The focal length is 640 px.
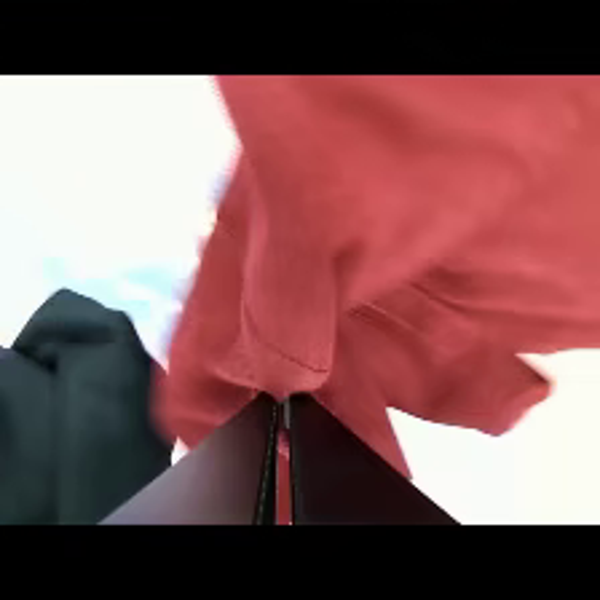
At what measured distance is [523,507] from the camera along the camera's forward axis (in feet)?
0.933

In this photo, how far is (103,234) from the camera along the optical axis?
24.5 cm

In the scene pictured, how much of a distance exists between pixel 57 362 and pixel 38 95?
0.327 feet

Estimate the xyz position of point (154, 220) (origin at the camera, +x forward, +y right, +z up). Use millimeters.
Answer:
(237, -46, 33)

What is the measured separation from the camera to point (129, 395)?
0.250m

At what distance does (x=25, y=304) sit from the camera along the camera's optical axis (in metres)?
0.269

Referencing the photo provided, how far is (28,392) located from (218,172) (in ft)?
0.377

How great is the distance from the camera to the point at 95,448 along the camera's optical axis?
0.251 m

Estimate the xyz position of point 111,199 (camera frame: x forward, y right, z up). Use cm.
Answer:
(23.7, -6.2, 4.1)

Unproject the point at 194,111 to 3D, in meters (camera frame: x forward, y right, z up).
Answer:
(0.213, -0.028, 0.066)

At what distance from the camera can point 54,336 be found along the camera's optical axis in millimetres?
253

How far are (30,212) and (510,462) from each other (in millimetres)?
220

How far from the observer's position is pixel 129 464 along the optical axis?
0.837ft

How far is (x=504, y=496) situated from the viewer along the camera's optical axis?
284 millimetres

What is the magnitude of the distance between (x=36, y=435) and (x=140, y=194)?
105mm

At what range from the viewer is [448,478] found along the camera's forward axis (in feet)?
0.926

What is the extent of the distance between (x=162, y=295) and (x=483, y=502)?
0.552 ft
